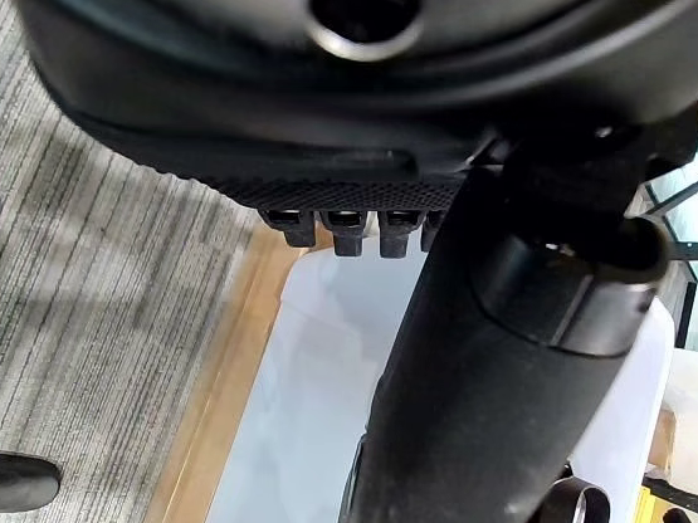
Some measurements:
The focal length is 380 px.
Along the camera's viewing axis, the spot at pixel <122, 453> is 0.53 m out.
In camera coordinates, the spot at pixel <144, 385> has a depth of 0.53 m.
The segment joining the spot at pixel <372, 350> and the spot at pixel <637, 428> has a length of 0.37 m.
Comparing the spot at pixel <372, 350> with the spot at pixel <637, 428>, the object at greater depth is the spot at pixel <637, 428>.
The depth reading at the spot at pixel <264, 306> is 0.52 m.
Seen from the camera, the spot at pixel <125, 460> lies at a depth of 0.53 m.
